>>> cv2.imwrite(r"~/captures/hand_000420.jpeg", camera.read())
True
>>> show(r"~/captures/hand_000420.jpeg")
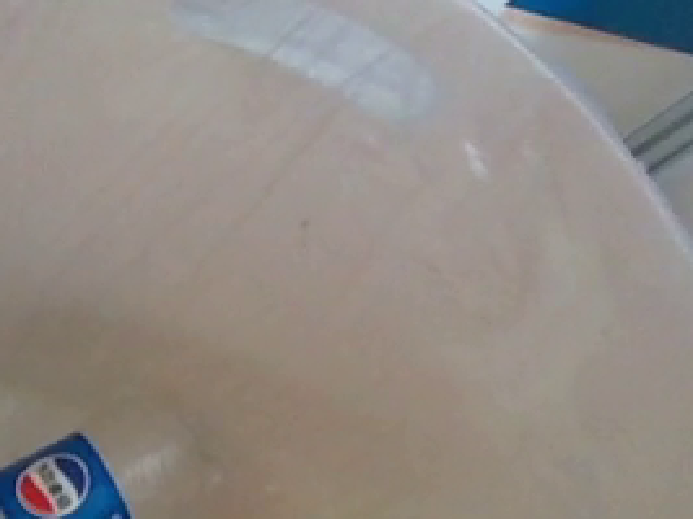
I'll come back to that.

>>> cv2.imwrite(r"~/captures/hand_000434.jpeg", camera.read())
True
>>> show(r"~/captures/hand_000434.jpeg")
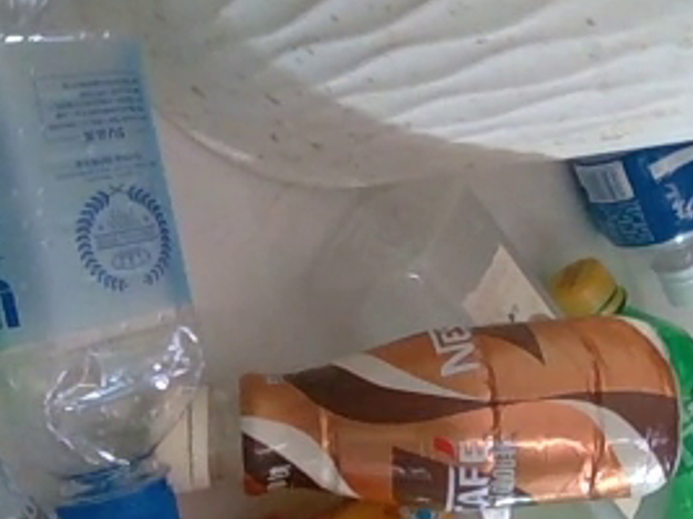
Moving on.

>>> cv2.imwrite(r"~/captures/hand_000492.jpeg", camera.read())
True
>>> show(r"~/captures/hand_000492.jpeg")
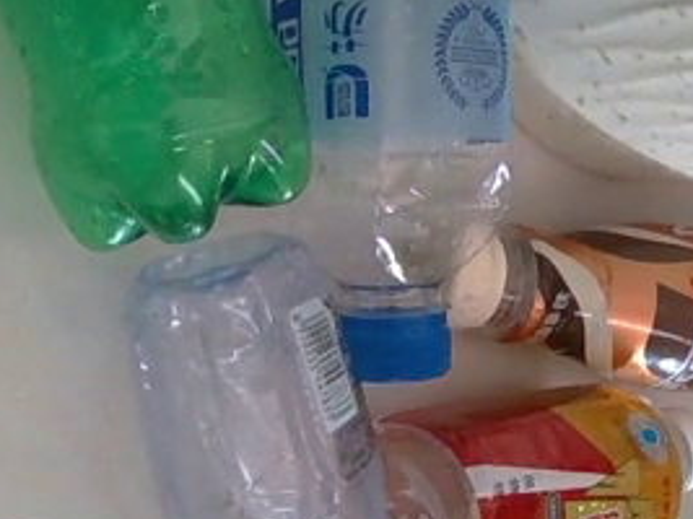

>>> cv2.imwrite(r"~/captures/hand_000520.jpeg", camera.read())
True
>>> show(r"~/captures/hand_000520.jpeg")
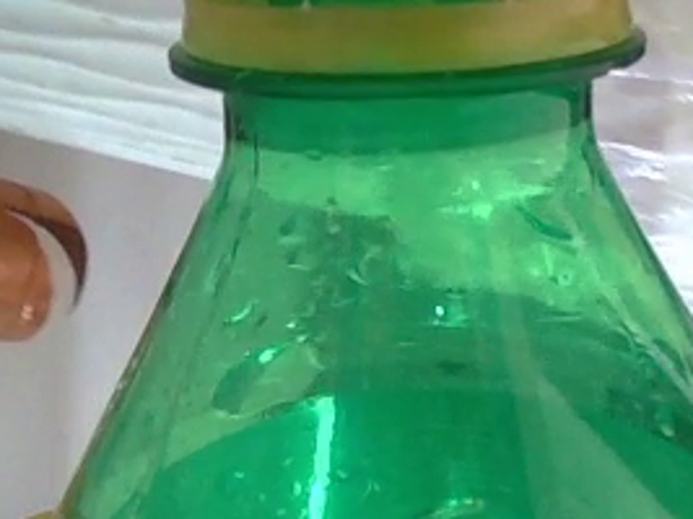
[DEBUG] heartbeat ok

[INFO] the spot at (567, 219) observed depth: 7.3cm
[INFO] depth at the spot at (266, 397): 7.1cm
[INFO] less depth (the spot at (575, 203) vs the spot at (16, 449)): The spot at (575, 203)
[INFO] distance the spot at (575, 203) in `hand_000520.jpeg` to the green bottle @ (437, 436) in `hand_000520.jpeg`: 2.0cm
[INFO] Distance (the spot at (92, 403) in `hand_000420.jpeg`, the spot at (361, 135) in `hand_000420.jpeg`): 18.7cm
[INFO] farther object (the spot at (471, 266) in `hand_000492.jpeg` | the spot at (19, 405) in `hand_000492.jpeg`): The spot at (471, 266) in `hand_000492.jpeg`
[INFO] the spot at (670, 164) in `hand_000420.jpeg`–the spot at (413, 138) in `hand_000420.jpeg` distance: 59.5cm
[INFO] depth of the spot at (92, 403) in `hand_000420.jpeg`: 44.2cm
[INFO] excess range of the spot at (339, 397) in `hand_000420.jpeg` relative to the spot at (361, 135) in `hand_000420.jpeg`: 6.1cm
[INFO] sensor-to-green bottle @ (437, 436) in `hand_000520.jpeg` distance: 6.7cm
